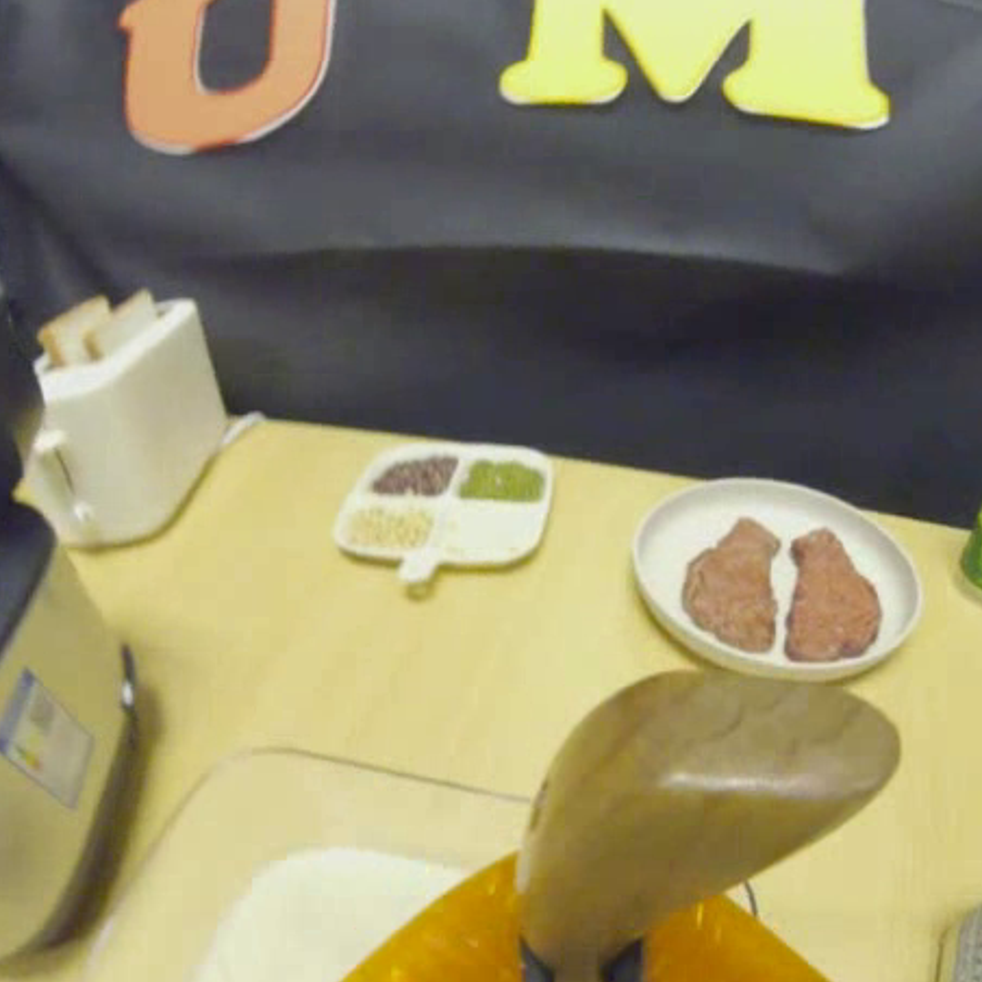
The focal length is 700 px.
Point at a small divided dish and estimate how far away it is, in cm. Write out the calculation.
Pixel: (463, 518)
Edge pixels: (340, 509), (547, 519)
Size in pixels = √((547 - 340)² + (519 - 509)²) = 207 px
Real size ≈ 16.6 cm
Depth = focal length × real size / size in pixels = 700 × 16.6 / 207 = 56.1 cm
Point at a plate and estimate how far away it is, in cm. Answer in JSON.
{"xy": [685, 524], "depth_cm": 52.5}
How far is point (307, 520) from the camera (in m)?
0.548
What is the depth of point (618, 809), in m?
0.076
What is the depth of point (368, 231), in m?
0.602
